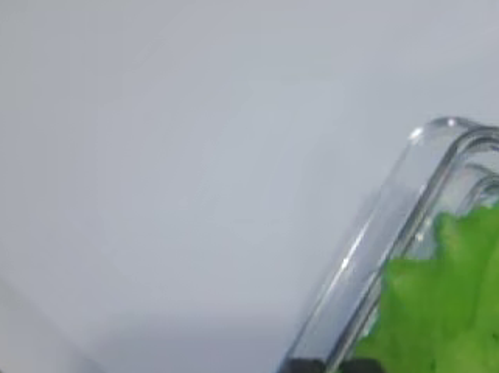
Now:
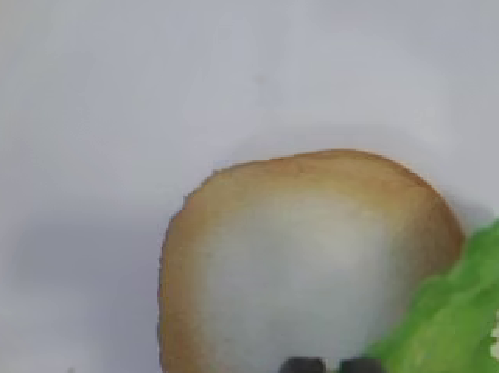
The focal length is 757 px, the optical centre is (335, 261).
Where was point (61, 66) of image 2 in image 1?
out of view
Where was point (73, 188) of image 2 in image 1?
out of view
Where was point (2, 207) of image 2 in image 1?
out of view
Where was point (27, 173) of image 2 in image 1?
out of view
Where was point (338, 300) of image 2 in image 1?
out of view
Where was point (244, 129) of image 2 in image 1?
out of view
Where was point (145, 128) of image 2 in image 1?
out of view
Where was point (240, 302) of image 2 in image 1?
out of view
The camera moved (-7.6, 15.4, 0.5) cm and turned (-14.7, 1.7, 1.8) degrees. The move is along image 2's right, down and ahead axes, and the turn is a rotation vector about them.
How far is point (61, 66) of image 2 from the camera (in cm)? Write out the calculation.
In image 1: out of view, so can't triangulate
Depth ≈ 26.8 cm
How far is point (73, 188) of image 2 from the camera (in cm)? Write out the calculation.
In image 1: out of view, so can't triangulate
Depth ≈ 26.4 cm
